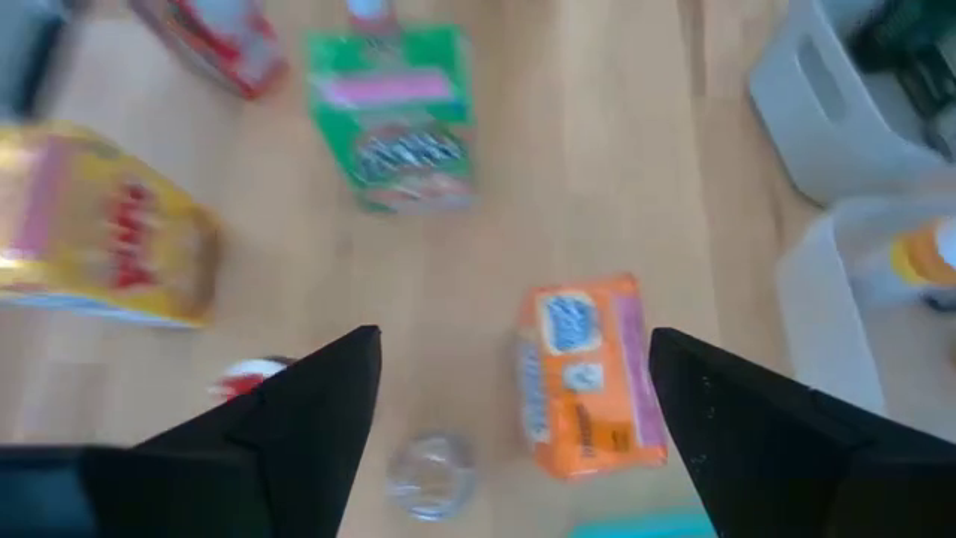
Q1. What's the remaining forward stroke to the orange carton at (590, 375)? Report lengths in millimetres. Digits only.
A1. 52

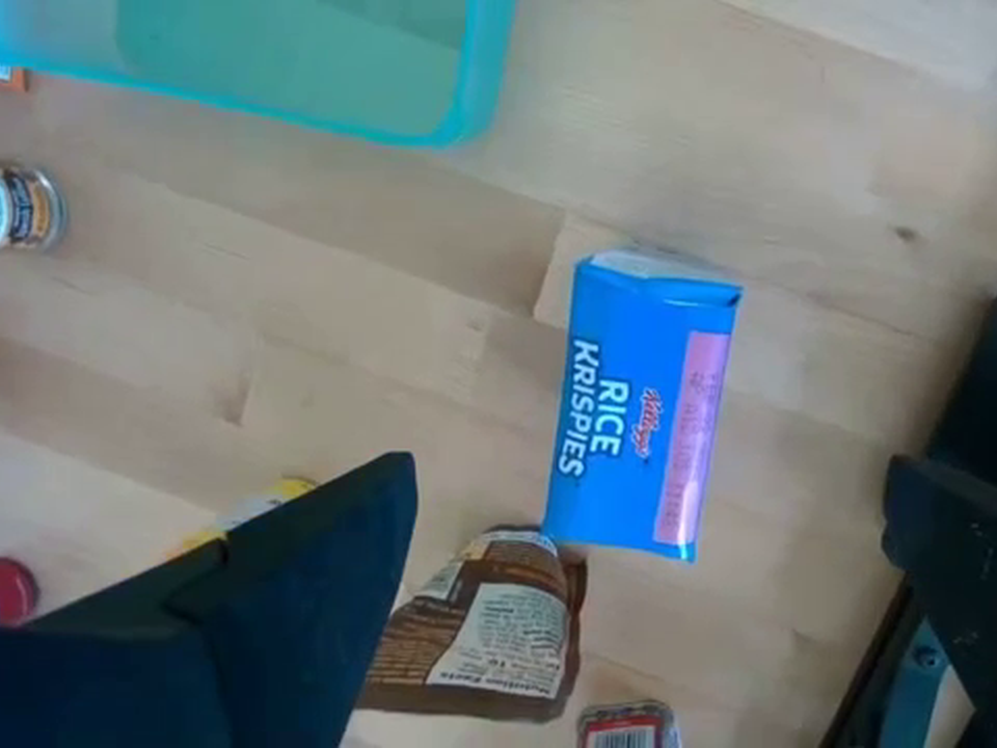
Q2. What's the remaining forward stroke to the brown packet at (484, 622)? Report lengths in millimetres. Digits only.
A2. 101

